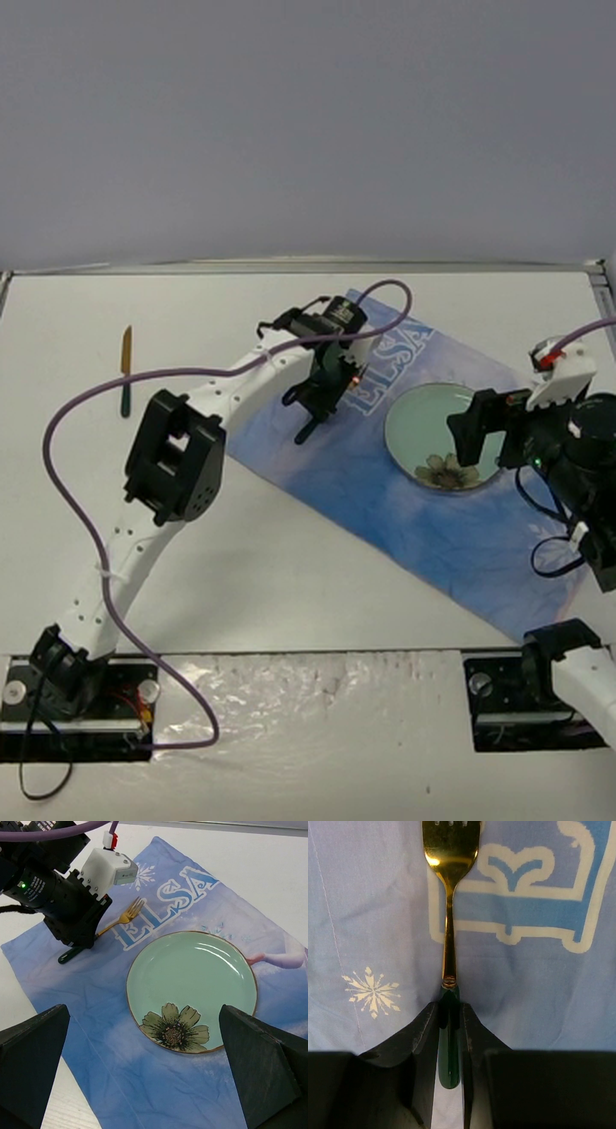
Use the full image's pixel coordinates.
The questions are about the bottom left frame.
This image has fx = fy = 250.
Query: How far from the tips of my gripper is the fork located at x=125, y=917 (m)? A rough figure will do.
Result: About 0.35 meters.
